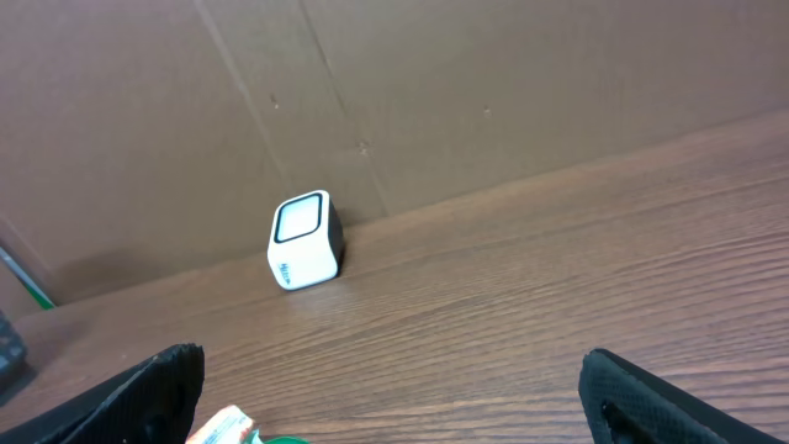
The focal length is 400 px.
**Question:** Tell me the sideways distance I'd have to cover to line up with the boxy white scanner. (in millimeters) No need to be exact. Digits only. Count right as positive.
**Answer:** -115

